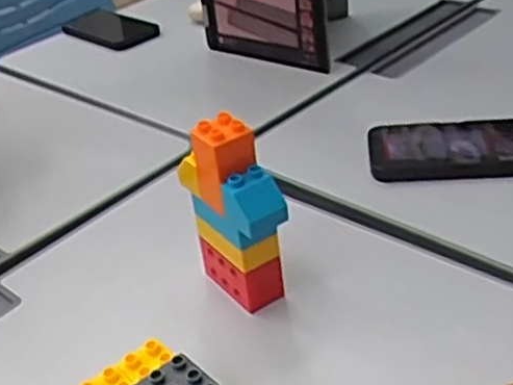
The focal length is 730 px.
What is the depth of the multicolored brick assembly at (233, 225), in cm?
53.0
